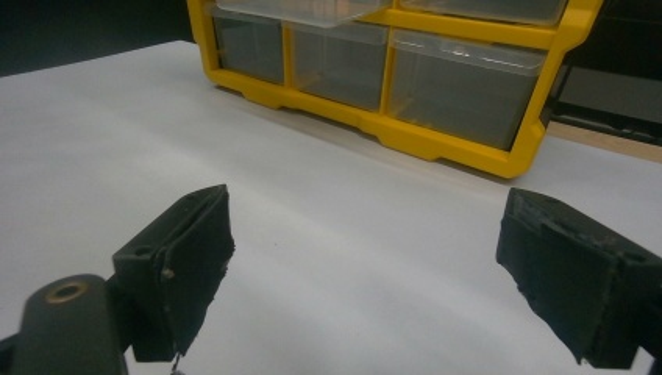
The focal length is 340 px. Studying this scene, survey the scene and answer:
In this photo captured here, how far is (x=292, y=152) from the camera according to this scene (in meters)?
0.323

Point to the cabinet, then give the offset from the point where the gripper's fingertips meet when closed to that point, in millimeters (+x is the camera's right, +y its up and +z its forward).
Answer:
(437, 133), offset (88, 55, 192)

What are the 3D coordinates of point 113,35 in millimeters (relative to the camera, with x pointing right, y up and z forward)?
(-366, 256, 567)

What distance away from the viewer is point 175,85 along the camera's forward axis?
459 mm

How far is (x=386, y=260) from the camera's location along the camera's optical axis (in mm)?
217

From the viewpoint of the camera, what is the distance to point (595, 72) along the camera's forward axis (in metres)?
1.498

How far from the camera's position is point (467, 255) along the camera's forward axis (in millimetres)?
221

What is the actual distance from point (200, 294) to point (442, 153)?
10.37 inches

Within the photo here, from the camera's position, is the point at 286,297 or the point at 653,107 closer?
the point at 286,297

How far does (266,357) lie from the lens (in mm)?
165

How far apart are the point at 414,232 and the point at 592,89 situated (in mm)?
1792

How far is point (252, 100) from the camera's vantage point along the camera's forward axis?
16.28 inches

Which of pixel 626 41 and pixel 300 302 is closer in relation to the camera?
pixel 300 302

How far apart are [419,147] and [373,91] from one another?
70 mm

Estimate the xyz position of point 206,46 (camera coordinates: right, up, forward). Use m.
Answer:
(-0.154, 0.175, 0.420)

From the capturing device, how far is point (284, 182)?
0.284 m

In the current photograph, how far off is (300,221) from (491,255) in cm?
13.1

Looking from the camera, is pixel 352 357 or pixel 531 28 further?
pixel 531 28
